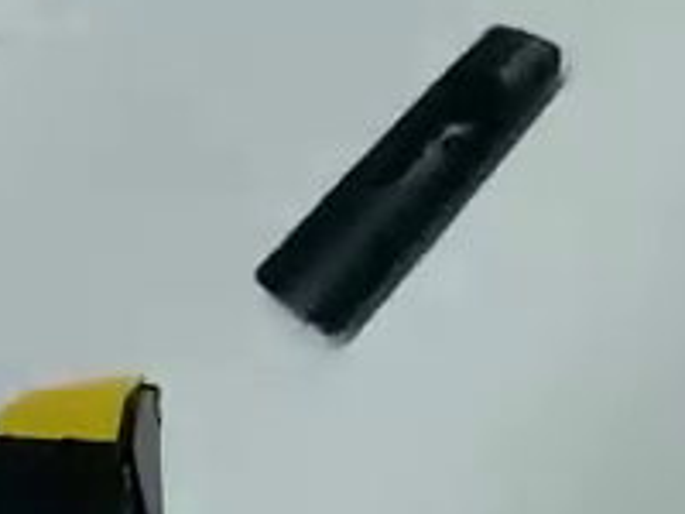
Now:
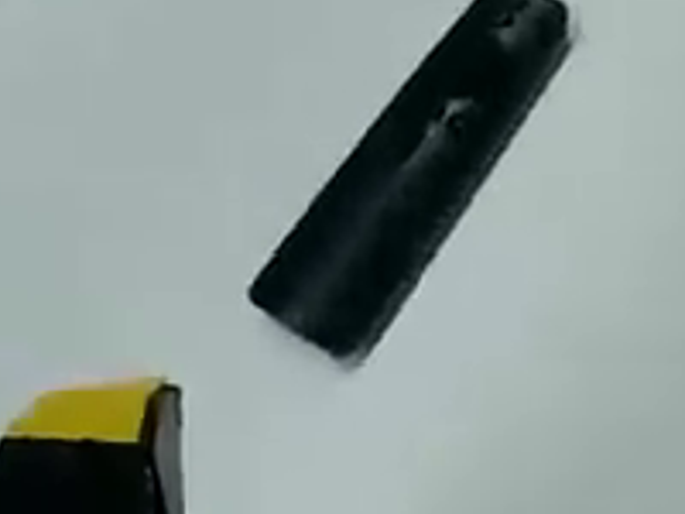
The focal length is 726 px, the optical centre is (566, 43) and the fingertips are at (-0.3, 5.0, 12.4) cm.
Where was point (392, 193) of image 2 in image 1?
[391, 201]
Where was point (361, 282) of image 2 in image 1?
[358, 272]
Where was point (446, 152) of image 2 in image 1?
[442, 169]
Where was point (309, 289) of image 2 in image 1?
[312, 274]
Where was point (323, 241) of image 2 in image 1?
[327, 235]
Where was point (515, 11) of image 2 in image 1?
[513, 52]
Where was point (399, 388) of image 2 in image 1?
[392, 371]
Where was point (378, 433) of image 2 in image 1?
[371, 412]
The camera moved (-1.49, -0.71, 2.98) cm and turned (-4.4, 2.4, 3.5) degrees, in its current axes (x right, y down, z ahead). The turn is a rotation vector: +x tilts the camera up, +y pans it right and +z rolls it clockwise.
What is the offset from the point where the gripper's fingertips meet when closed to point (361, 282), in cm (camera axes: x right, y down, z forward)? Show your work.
In image 1: (358, 272)
Lens distortion: noticeable, but triangulation still works here
Without the rotation = (358, 272) rotated by (4.4, -2.4, -3.5) degrees = (342, 227)
Parallax in y = 227 - 282 = -55 px
Pixels from centre = 227 - 43 = 184 px
Depth = (focal length * move down - pixels from centre * move ahead) / parallax = (726 * (-0.71) - 184 * 2.98) / (-55) = (-515.46 - 548.32) / (-55) = -1063.78 / (-55) = 19.3 cm
Right of the camera ~ -5.8 cm
Down from the camera ~ 6.8 cm
From the fingertips = (right, down, depth) - fingertips = (-5.8, 6.8, 19.3) - (-0.3, 5.0, 12.4) = (-5.5, 1.8, 6.9) cm
Is that point where the fingertips would close? no
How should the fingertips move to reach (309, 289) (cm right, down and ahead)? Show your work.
In image 1: (312, 274)
Lens distortion: noticeable, but triangulation still works here
Without the rotation = (312, 274) rotated by (4.4, -2.4, -3.5) degrees = (296, 233)
Parallax in y = 233 - 289 = -56 px
Pixels from centre = 233 - 43 = 190 px
Depth = (focal length * move down - pixels from centre * move ahead) / parallax = (726 * (-0.71) - 190 * 2.98) / (-56) = (-515.46 - 566.2) / (-56) = -1081.66 / (-56) = 19.3 cm
Right of the camera ~ -7.4 cm
Down from the camera ~ 7.1 cm
From the fingertips = (right, down, depth) - fingertips = (-7.4, 7.1, 19.3) - (-0.3, 5.0, 12.4) = (-7.1, 2.1, 6.9) cm
Is that point where the fingertips would close? no
